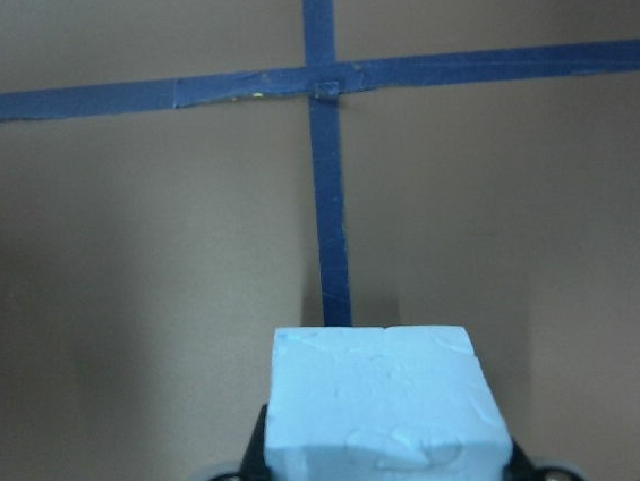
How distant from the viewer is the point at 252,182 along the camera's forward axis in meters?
0.184

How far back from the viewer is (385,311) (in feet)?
0.620

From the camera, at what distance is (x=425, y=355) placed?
0.480 ft

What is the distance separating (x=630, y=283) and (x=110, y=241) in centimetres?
18.5

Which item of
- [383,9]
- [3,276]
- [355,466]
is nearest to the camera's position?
[355,466]

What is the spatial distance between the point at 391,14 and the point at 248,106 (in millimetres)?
56

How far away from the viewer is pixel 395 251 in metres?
0.185

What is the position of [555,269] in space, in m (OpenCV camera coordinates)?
(0.083, 0.010, 0.183)

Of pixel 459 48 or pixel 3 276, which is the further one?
pixel 3 276

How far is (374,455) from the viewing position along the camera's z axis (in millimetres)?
123

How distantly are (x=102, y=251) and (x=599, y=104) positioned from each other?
7.06 inches

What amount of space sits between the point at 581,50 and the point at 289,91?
3.84 inches

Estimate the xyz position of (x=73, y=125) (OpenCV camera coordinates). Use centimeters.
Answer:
(-8.5, -4.0, 18.5)

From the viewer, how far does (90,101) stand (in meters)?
0.183

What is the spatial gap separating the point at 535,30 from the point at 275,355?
13.3 cm

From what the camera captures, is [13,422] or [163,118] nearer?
[163,118]

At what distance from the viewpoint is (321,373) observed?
14.0cm

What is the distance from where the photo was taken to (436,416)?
5.10 inches

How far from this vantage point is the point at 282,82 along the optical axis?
0.178 meters

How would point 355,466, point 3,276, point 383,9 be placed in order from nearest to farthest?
point 355,466, point 383,9, point 3,276

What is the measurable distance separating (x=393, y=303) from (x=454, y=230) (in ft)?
0.110

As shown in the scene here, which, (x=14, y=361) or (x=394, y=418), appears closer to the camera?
(x=394, y=418)

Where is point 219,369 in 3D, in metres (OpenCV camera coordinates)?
(-0.037, 0.048, 0.196)
